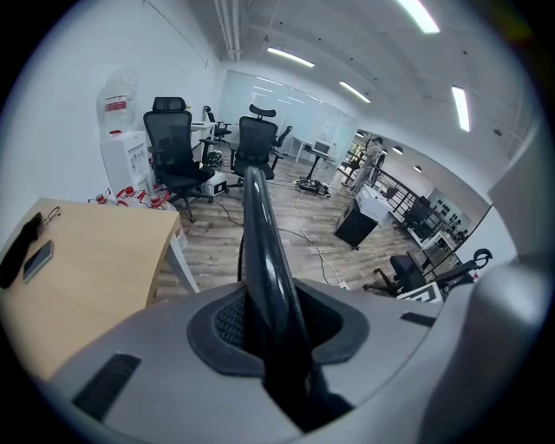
For this image, determine the depth of point column 387, row 236. Tell me briefly. Answer: The distance between the lens and point column 387, row 236 is 2.34 metres.
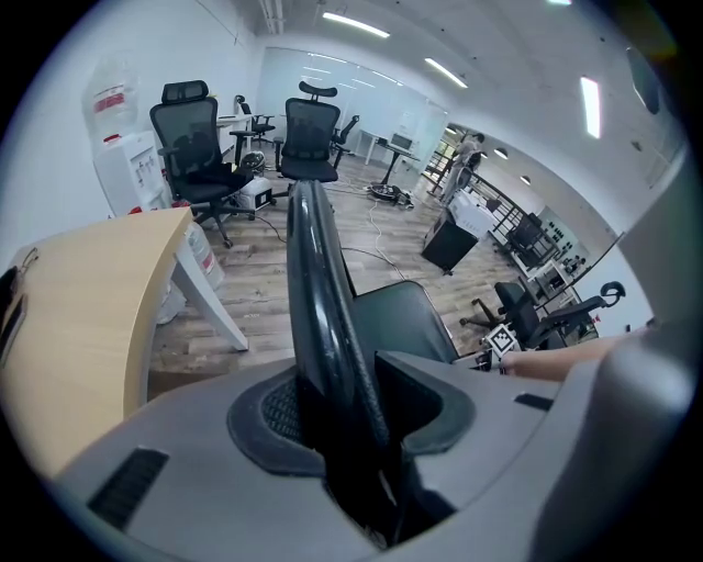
For this image, determine the depth of point column 444, row 195. Tell me briefly. Answer: The distance between the lens and point column 444, row 195 is 3.33 metres.
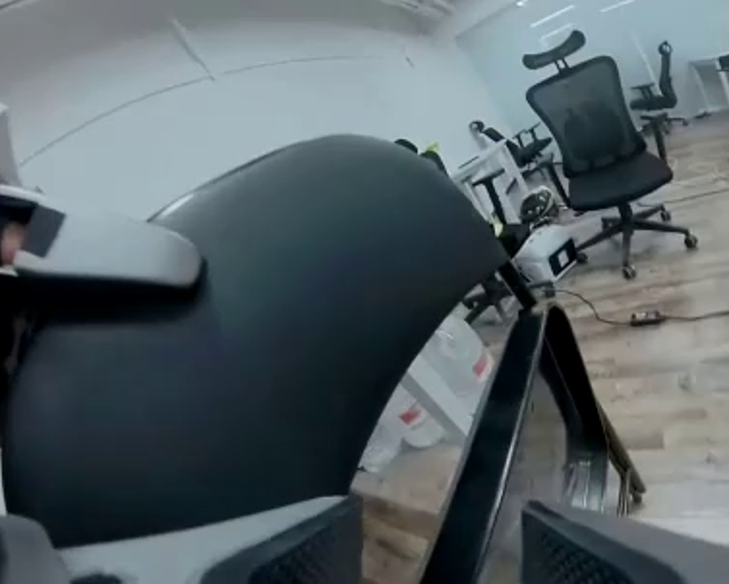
For this image, determine the depth of point column 430, row 486. Tell me briefly. Answer: The distance between the lens and point column 430, row 486 is 0.98 metres.
